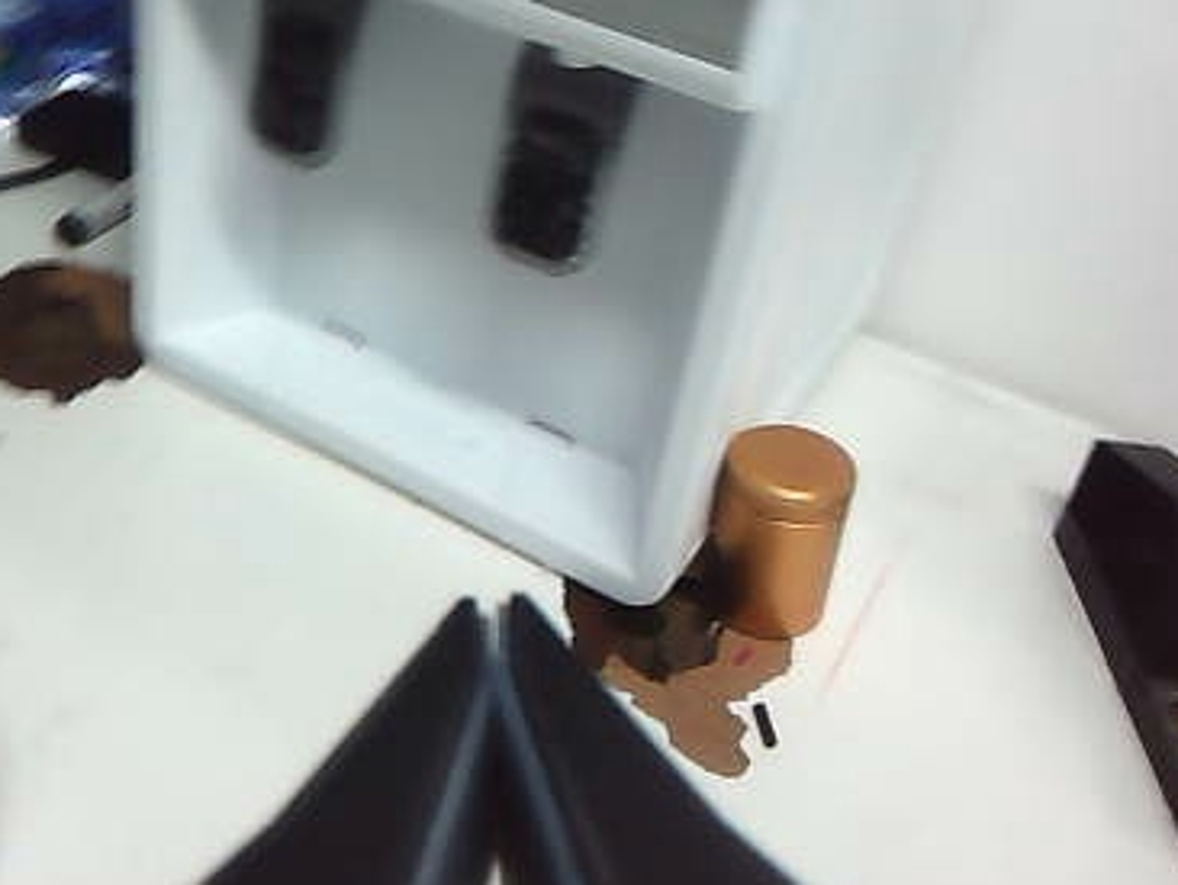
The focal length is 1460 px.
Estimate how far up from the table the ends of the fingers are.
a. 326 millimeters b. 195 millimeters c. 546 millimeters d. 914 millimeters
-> a
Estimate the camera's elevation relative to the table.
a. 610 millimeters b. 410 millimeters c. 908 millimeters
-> b
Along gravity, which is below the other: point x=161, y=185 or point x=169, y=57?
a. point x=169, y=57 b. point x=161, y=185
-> b
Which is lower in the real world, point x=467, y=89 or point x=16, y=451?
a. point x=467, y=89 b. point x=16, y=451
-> b
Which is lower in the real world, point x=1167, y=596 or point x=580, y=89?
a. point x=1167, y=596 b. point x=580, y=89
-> a
